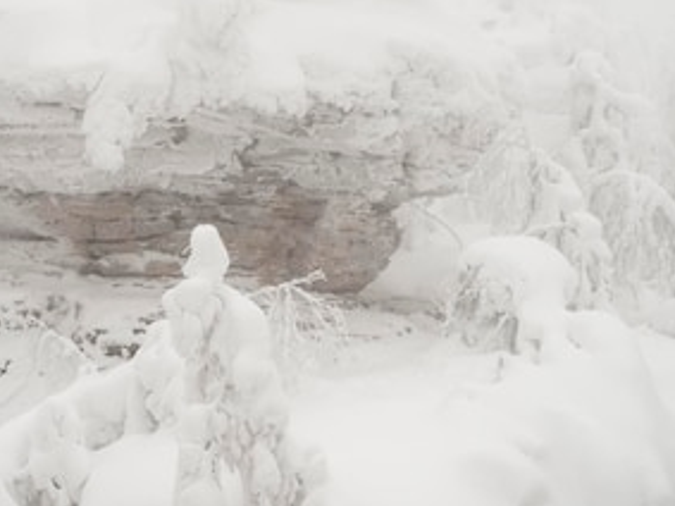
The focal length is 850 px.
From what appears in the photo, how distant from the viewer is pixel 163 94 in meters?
9.30

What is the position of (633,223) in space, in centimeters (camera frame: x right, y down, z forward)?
(468, -48, 1469)

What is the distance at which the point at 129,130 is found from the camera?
9.16 metres

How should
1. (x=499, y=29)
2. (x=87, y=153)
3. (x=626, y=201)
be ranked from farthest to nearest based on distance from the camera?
(x=499, y=29) → (x=626, y=201) → (x=87, y=153)

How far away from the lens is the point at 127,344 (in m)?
11.0

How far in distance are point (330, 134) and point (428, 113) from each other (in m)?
1.23

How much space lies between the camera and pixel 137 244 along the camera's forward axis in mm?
11769

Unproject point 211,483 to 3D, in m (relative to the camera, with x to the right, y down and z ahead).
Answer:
(-0.80, 1.45, 5.32)

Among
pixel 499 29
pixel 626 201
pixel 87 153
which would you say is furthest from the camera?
pixel 499 29

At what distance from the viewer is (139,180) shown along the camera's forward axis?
10.8 metres

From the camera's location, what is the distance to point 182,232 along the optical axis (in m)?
11.9

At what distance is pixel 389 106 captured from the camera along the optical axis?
1036 centimetres

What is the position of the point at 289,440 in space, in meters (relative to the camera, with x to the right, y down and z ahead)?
(-0.31, 1.20, 5.49)

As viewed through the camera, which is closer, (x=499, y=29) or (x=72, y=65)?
(x=72, y=65)

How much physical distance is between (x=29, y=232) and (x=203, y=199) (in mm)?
2626

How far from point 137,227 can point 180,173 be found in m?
1.31

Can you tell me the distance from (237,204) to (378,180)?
1.93 metres

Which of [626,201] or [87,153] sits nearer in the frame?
[87,153]

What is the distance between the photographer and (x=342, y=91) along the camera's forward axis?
395 inches

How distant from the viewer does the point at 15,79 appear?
30.3ft

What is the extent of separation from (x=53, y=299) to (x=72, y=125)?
2.86m

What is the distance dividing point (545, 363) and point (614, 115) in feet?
29.1
